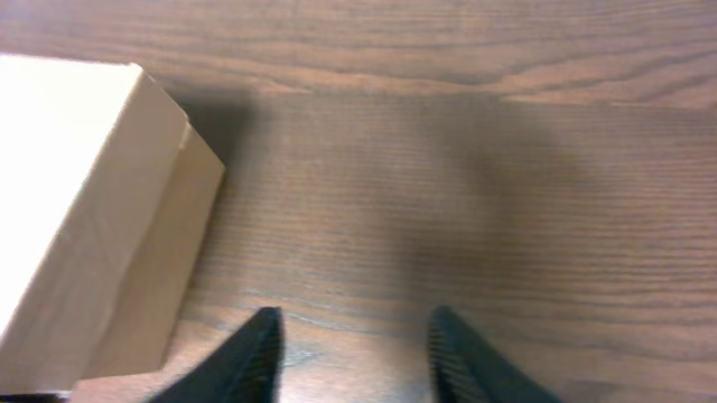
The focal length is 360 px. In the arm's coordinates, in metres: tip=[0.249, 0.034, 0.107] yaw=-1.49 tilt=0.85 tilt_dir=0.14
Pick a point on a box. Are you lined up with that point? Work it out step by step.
Box: at (110, 168)
Where the gripper would land if lowered vertically: (369, 349)
Error right in the picture ≈ -0.103 m
Error up in the picture ≈ 0.065 m
Picture right, in the arm's axes = (cos(yaw), sin(yaw)) = (cos(-1.49), sin(-1.49)) = (0.081, -0.997)
Picture up, in the arm's axes = (-sin(yaw), cos(yaw)) = (0.997, 0.081)
Move = error right × picture right + error up × picture up = -0.103 × (0.081, -0.997) + 0.065 × (0.997, 0.081) = (0.056, 0.108) m
Goal = tip + move = (0.249, 0.034) + (0.056, 0.108) = (0.305, 0.142) m
Length of the move = √(0.056² + 0.108²) = 0.122 m
Lined up (within 0.02 m)? 0.122 ≥ 0.02, so no
